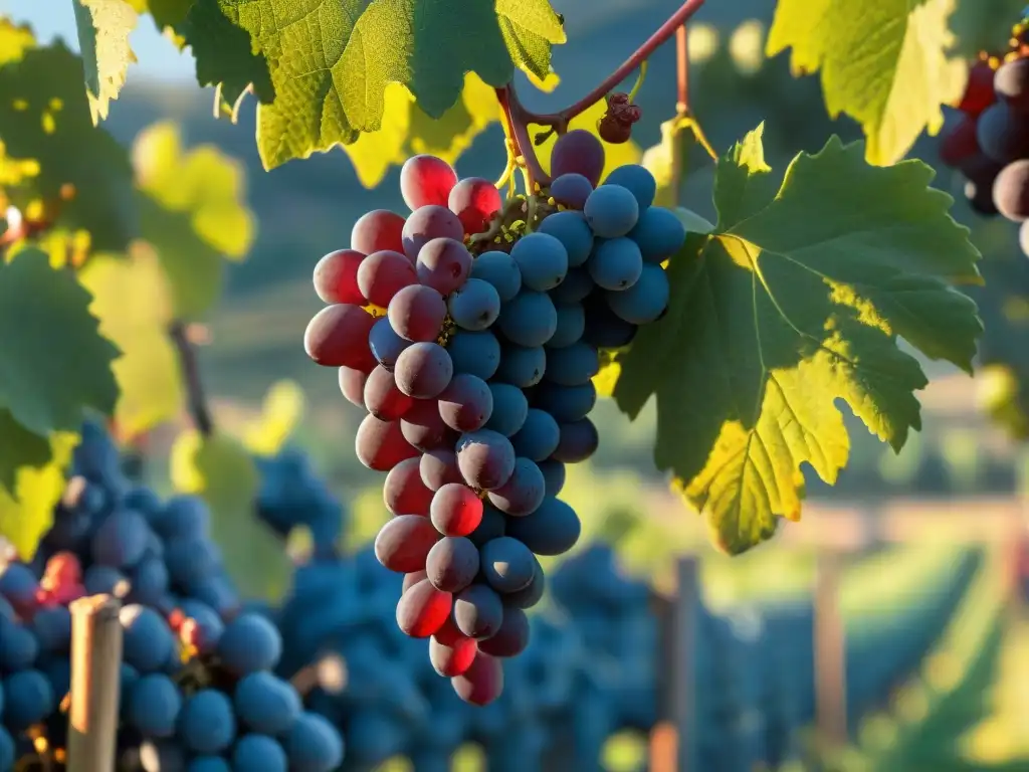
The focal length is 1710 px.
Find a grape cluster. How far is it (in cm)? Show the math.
Position in the image: (485, 378)
Endpoints: (440, 674), (564, 135)
Size in pixels = √((564 - 440)² + (674 - 135)²) = 553 px
Physical size ≈ 14.9 cm
Depth = focal length · physical size / size in pixels = 1710 · 14.9 / 553 = 46.1 cm
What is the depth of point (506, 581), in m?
0.449
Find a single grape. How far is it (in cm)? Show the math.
Position in the image: (548, 528)
Endpoints: (507, 532), (582, 524)
Size in pixels = √((582 - 507)² + (532 - 524)²) = 75 px
Physical size ≈ 2.0 cm
Depth = focal length · physical size / size in pixels = 1710 · 2.0 / 75 = 45.6 cm
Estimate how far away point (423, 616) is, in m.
0.452
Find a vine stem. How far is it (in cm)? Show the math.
Position in the image: (191, 378)
Endpoints: (176, 320), (207, 436)
Size in pixels = √((207 - 176)² + (436 - 320)²) = 120 px
Physical size ≈ 5.9 cm
Depth = focal length · physical size / size in pixels = 1710 · 5.9 / 120 = 84.1 cm
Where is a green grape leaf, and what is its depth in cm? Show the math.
Position in the image: (797, 329)
Endpoints: (685, 496), (910, 162)
Size in pixels = √((910 - 685)² + (496 - 162)²) = 403 px
Physical size ≈ 11.4 cm
Depth = focal length · physical size / size in pixels = 1710 · 11.4 / 403 = 48.4 cm
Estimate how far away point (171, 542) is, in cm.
70.0
